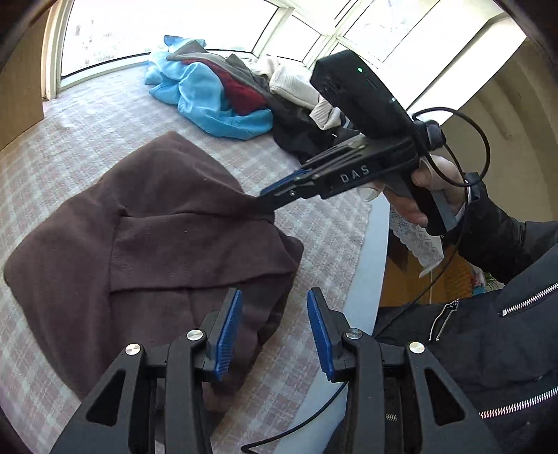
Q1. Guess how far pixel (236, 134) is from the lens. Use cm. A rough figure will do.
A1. 30 centimetres

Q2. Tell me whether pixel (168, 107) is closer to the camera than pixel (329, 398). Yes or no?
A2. No

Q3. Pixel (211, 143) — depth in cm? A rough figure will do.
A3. 28 centimetres

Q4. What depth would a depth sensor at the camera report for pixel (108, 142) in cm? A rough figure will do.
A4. 21 centimetres

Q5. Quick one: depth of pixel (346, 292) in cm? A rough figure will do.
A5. 25 centimetres

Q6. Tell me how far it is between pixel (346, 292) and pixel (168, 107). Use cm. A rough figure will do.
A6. 40 centimetres

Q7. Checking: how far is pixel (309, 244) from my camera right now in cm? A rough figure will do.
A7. 26 centimetres

